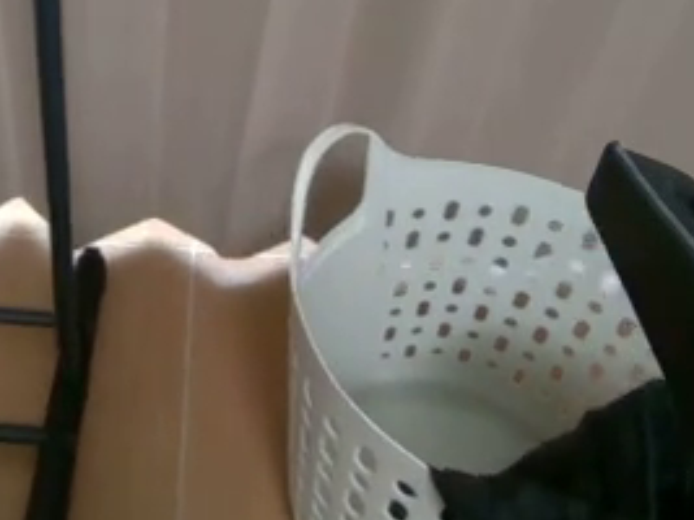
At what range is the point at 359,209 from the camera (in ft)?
2.622

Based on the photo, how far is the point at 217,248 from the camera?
111.7 centimetres

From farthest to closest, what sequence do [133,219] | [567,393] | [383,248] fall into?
[133,219] > [567,393] > [383,248]

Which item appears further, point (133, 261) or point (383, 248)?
point (133, 261)

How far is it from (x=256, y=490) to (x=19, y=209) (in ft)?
1.675

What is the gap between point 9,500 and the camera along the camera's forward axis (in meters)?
0.848

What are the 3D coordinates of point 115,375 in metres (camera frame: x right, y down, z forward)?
(-0.274, 0.137, 0.988)

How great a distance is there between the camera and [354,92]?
3.242 feet

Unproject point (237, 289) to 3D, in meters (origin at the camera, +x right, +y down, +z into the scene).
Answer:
(-0.147, 0.039, 1.136)

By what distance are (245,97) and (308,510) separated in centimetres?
44.6

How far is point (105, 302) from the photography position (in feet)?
3.495

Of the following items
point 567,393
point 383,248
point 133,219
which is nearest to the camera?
point 383,248

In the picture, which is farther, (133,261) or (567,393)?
(133,261)

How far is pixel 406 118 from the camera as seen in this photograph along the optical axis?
99.1cm

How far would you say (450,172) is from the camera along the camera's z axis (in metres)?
0.842

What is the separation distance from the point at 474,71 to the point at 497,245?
0.666 feet

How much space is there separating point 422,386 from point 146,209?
43.0 centimetres

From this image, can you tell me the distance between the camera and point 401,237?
0.867 metres

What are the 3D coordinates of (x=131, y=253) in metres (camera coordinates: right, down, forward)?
(-0.295, -0.009, 1.138)

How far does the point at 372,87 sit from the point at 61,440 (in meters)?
0.522

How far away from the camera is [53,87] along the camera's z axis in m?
0.657

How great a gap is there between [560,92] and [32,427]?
710 mm

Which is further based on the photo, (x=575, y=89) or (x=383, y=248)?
(x=575, y=89)
